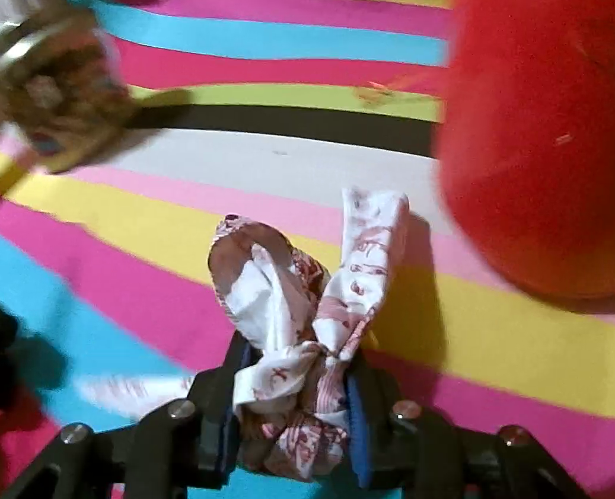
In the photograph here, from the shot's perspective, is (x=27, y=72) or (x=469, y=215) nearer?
(x=469, y=215)

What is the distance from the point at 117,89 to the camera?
1.108 feet

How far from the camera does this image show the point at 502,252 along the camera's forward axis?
0.143 meters

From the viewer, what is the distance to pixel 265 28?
1.268 ft

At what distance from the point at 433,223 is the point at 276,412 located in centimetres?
13.8

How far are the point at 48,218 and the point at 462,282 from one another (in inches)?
12.32

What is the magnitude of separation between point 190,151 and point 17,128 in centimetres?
21.0

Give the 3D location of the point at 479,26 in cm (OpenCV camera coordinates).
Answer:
(5.8, -7.4, 9.4)

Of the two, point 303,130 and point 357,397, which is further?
point 303,130

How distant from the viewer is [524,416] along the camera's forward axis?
0.391 feet

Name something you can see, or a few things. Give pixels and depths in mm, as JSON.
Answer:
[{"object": "red bottle", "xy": [582, 83], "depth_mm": 78}]

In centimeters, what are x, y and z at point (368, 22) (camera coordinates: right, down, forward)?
(7.3, -26.2, 35.6)

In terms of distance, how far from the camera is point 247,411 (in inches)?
3.13

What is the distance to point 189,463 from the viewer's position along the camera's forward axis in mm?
61

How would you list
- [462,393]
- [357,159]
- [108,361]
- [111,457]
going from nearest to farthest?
[111,457], [462,393], [108,361], [357,159]

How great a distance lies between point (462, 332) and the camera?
0.491 ft

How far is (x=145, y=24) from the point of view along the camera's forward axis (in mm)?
437

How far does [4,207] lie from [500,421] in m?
0.477
